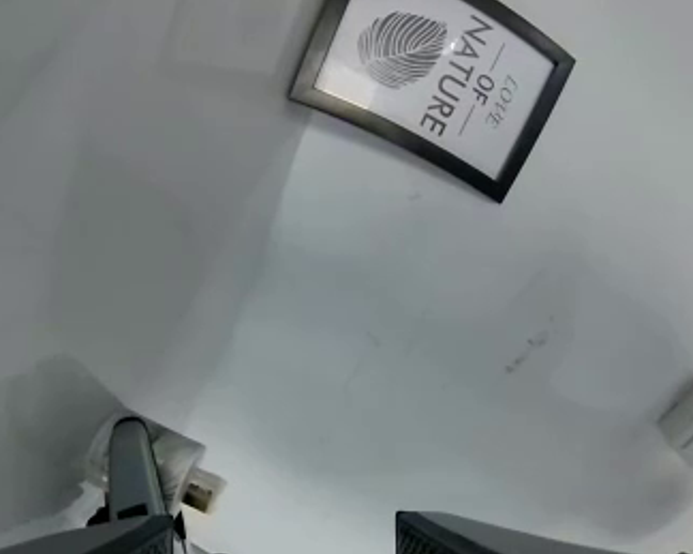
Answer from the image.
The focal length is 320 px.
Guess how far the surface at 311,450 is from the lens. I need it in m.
Around 0.429 m.

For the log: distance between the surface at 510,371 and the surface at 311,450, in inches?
It comes to 11.7 in.

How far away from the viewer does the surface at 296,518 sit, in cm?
Its depth is about 49.1 cm.

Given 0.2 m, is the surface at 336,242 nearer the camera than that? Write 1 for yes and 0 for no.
0

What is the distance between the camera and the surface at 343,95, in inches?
The surface at 343,95 sits about 10.1 in away.

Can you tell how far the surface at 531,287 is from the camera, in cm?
Roughly 31.4 cm from the viewpoint.

